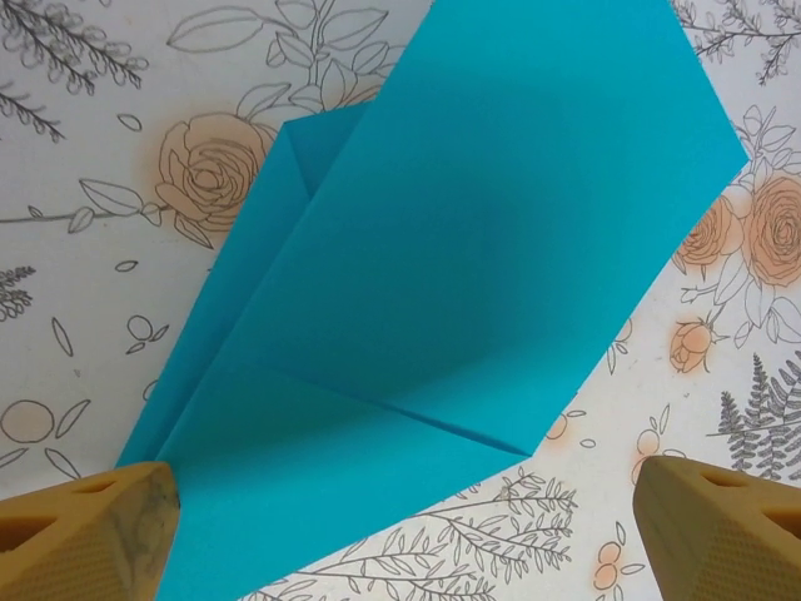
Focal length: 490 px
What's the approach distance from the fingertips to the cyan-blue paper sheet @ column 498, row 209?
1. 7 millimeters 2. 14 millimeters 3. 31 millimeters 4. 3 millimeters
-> 3
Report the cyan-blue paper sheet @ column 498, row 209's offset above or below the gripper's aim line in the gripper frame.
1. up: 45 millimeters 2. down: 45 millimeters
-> 1
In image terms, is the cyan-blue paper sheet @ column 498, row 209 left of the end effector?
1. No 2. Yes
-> 1
